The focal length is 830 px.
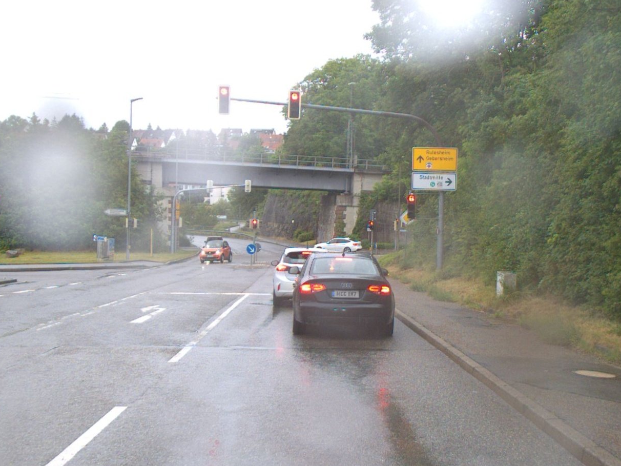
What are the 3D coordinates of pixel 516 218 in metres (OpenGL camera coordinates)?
(5.27, 0.35, -21.04)

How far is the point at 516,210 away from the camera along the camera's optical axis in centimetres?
2131

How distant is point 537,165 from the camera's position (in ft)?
61.9

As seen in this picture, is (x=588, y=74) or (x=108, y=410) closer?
(x=108, y=410)

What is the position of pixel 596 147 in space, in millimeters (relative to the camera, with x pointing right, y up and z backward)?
(4944, 1408, -14248)

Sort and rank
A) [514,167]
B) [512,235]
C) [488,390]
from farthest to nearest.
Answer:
1. [514,167]
2. [512,235]
3. [488,390]

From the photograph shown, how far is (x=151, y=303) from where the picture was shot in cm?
1952

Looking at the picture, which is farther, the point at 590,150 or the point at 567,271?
the point at 567,271

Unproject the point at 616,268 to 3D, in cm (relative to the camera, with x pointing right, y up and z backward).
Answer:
(505, -56, -1352)

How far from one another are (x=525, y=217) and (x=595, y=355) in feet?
27.2

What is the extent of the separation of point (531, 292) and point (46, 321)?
34.8 ft

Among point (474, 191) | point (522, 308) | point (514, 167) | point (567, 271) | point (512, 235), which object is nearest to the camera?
point (567, 271)

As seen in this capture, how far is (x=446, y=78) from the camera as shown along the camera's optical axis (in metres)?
41.0

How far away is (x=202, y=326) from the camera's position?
14657mm

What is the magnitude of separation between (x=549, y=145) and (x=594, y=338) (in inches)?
296

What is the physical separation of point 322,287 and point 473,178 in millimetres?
18426

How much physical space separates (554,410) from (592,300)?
26.5 ft

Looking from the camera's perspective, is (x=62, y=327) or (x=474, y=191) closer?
(x=62, y=327)

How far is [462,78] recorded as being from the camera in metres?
40.3

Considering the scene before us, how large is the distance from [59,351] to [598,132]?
9.58 metres

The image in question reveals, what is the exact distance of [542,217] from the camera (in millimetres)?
18238

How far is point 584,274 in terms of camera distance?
16004 millimetres

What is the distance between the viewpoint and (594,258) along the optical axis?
48.5ft
